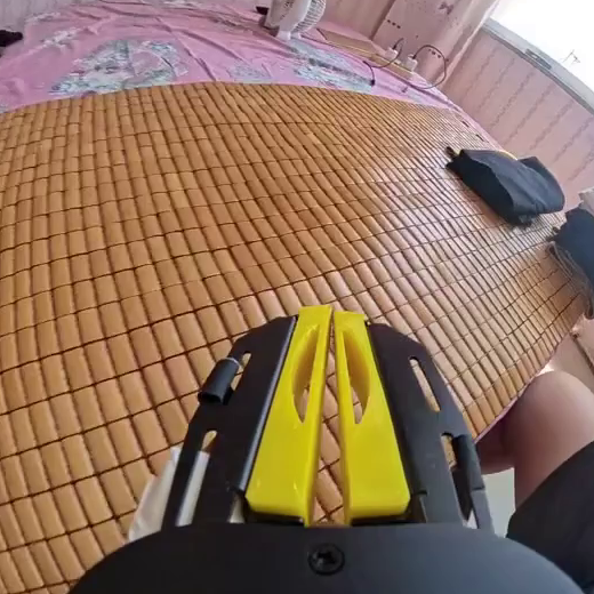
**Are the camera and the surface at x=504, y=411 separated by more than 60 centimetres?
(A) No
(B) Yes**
A

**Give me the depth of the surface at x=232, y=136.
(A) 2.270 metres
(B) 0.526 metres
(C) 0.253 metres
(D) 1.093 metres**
B

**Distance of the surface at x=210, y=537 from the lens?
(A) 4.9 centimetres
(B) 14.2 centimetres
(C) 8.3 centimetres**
A

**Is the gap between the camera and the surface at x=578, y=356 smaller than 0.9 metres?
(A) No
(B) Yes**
A

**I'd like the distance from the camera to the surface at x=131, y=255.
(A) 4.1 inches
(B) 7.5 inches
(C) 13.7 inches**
C

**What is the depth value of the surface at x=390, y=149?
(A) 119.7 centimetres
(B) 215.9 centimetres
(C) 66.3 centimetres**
C

